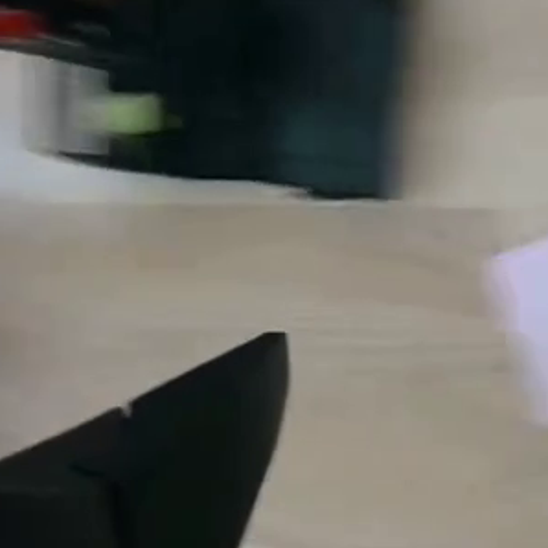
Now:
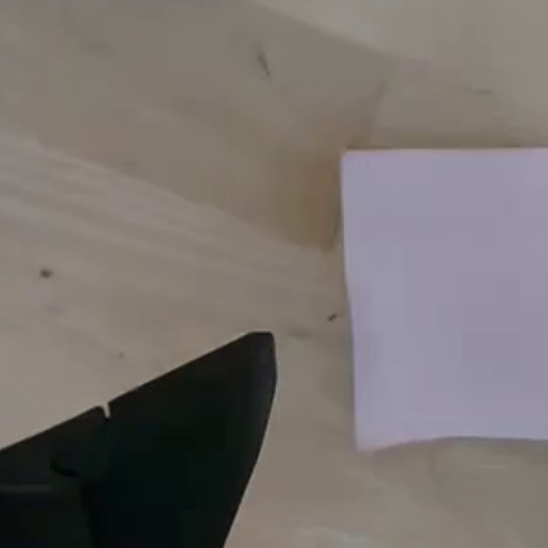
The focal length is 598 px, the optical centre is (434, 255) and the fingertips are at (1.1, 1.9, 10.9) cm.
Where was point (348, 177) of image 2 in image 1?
[492, 273]
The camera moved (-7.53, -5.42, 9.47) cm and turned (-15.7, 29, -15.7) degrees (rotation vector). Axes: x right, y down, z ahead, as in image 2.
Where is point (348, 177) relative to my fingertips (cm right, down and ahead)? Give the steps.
In image 1: (492, 273)
Lens distortion: small
Corrected for the turn = (492, 273) rotated by (15.7, -29, 15.7) degrees = (190, 70)
Parallax in x = 190 - 348 = -158 px
Pixels from centre = 190 - 434 = -244 px
Depth = (focal length · move right - pixels from centre · move ahead) / parallax = (598 · (-7.53) - (-244) · 9.47) / (-158) = (-4502.94 - (-2310.68)) / (-158) = -2192.26 / (-158) = 13.9 cm
Right of the camera = (x - centre x) · depth / focal length = (348 - 434) · 13.9 / 598 = -2.0 cm
Down from the camera = (y - centre y) · depth / focal length = (177 - 255) · 13.9 / 598 = -1.8 cm
From the fingertips = (right, down, depth) - fingertips = (-2.0, -1.8, 13.9) - (1.1, 1.9, 10.9) = (-3.1, -3.7, 3.0) cm
Between the fingers? no
